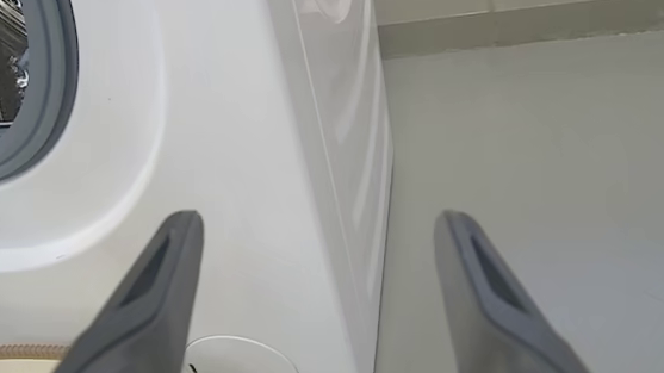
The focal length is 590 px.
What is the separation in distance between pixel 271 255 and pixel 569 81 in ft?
2.329

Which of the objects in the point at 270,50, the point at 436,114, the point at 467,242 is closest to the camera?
the point at 467,242

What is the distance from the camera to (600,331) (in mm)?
580

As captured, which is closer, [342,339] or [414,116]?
[342,339]

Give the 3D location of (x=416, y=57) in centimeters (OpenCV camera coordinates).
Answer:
(15.9, -24.3, 109.7)

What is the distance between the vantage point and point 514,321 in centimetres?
7.9

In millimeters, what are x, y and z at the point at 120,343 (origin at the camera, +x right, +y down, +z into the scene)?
(-27, 20, 75)

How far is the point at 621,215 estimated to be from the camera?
2.279 ft

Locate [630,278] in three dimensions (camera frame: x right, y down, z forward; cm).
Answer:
(30.3, 9.2, 62.3)

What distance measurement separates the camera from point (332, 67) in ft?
1.467

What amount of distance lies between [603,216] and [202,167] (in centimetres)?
51.5

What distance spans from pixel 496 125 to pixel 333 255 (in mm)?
539

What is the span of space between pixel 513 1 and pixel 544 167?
0.410 metres

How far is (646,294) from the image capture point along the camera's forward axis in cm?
60.3

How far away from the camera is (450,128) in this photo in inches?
35.30

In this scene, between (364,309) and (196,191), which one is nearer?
(196,191)

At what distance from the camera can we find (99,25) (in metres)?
0.338

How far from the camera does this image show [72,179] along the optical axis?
0.423 meters

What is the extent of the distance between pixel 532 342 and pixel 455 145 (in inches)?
31.62

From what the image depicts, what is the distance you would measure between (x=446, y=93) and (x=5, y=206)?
71.3 cm

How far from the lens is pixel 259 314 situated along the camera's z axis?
0.464 metres

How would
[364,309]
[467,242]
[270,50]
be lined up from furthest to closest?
1. [364,309]
2. [270,50]
3. [467,242]

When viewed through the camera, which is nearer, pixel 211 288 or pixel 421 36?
pixel 211 288
